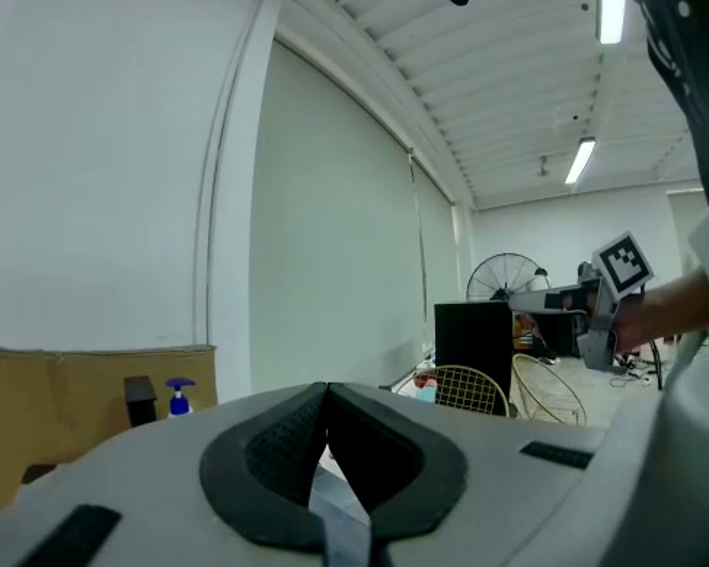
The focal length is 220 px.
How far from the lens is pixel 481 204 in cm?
383.2

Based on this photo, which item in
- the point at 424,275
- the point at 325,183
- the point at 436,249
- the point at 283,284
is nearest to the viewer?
the point at 283,284

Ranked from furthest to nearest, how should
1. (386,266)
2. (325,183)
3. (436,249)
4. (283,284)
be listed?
(436,249) → (386,266) → (325,183) → (283,284)

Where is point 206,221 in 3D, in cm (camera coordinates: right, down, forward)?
(-34.1, -14.3, 42.9)

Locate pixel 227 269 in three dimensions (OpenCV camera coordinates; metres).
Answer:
(-0.289, -0.030, 0.453)

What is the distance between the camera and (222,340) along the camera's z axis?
43.0 cm

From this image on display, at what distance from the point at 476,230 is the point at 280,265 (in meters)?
4.15

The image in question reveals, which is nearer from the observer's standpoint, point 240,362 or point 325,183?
point 240,362

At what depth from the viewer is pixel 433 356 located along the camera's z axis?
81.84 inches

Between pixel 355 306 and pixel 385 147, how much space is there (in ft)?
4.44

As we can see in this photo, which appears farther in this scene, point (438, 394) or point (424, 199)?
point (424, 199)

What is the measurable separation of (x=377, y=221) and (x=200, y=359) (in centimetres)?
128.0

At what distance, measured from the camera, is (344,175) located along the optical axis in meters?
1.17

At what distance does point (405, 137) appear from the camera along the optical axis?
185.9cm

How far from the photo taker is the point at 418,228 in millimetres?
2043

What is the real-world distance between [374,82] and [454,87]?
860 mm

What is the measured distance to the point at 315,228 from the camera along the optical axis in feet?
3.17

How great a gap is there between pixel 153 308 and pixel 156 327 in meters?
0.04

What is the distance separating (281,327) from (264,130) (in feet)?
2.71

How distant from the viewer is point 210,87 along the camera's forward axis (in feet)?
1.37

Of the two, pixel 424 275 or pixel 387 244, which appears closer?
pixel 387 244

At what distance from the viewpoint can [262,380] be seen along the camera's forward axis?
2.369ft

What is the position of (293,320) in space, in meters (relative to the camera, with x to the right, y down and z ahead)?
(-0.241, 0.150, 0.845)
